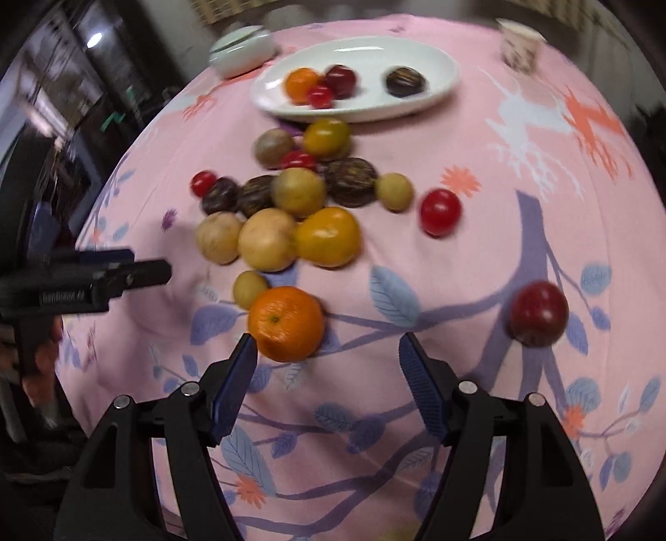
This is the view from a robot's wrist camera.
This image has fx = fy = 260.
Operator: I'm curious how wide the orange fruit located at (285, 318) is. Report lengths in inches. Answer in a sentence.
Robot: To fit around the orange fruit located at (285, 318), the fingers should spread 1.7 in.
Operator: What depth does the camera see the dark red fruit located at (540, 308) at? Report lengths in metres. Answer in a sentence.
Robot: Relative to the camera, the dark red fruit located at (540, 308) sits at a depth of 0.104 m.
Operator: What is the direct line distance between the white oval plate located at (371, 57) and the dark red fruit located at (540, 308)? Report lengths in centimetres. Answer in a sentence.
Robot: Measured point to point, the white oval plate located at (371, 57) and the dark red fruit located at (540, 308) are 38.3 cm apart.
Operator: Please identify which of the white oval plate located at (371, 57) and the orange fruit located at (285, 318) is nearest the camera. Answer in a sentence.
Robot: In the depth comparison of the white oval plate located at (371, 57) and the orange fruit located at (285, 318), the closer one is the orange fruit.
